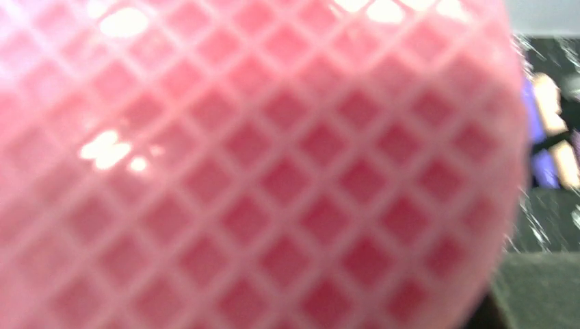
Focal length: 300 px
**Please tell me whether pixel (546,229) or pixel (520,23) is farther from the camera.**
pixel (520,23)

**Pixel (559,153) closer than pixel (525,73)?**
Yes.

**Report the depth value at pixel (516,246). Use mm.**
523

**Less than 1000 mm from the camera: is that where pixel (538,114) is?**
Yes.

**what depth is pixel (542,210) at
Use mm.**
547

